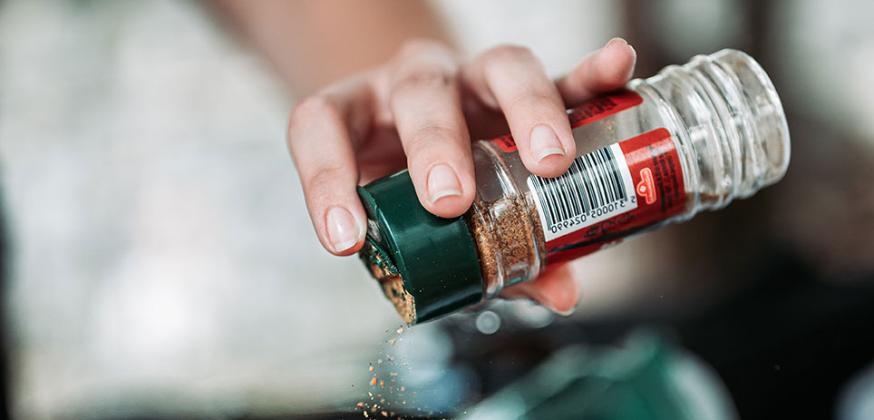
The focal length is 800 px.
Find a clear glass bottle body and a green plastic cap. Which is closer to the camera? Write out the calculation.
Clear glass bottle body: pixel (700, 137), depth ≈ 20.5 cm
Green plastic cap: pixel (418, 252), depth ≈ 18.1 cm
Compare the depths: 18.1 < 20.5
Closer: green plastic cap
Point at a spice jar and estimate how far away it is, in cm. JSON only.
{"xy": [595, 195], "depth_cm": 19.2}
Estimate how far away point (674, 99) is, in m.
0.209
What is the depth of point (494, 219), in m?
0.189
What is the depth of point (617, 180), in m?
0.192
